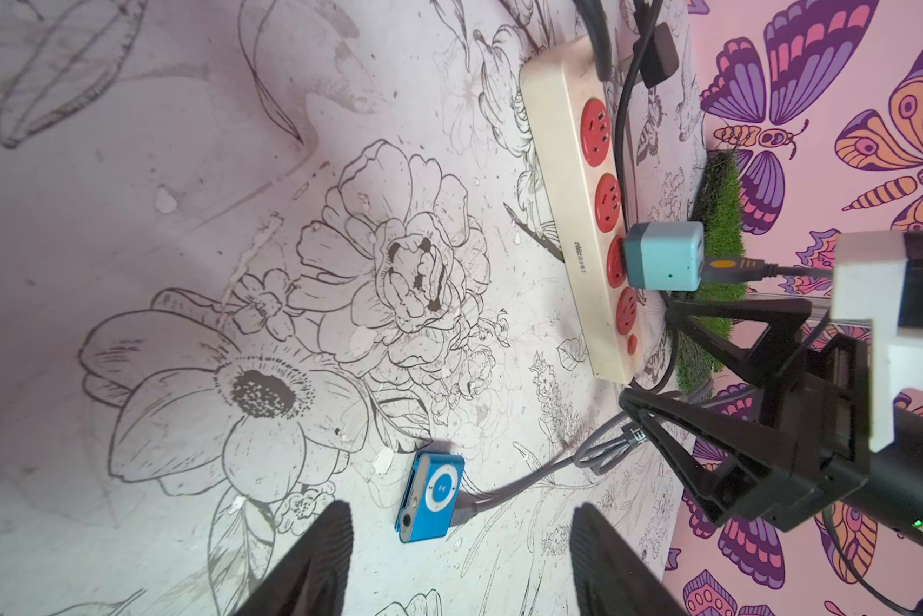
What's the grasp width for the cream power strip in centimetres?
About 4.9 centimeters.
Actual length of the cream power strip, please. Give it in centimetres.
I make the cream power strip about 24.5 centimeters.
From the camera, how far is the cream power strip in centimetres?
I'd say 19.9 centimeters.
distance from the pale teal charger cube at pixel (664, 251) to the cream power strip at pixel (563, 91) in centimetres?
Estimated: 11.8 centimeters.
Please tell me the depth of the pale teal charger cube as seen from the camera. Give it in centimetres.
Estimated at 24.4 centimeters.
